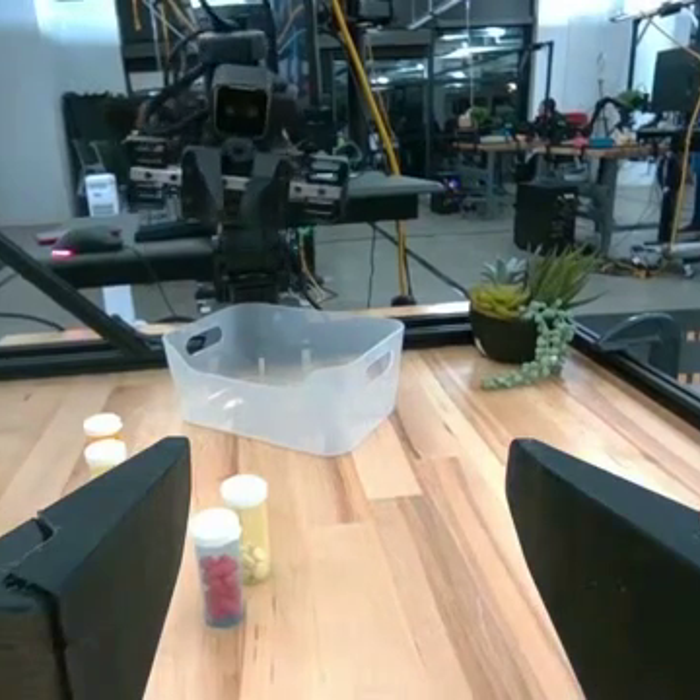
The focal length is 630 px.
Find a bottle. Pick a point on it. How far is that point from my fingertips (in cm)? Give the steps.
Where the fingertips would meet: at (357, 463), depth: about 10.9 cm
Bottle: at (212, 525), depth: about 34.0 cm
Ahead = object depth - fingertip depth = 34.0 - 10.9 = 23.1 cm
Right of the fingertips: about -5.5 cm
Down from the fingertips: about 7.3 cm
Straight-line distance = sqrt(ahead^2 + right^2 + down^2) = sqrt(23.1^2 + (-5.5)^2 + 7.3^2) = 24.8 cm
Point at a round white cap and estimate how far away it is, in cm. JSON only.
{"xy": [104, 424], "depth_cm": 46.3}
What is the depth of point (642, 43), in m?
4.588
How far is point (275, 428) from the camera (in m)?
0.539
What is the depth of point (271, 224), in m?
0.517
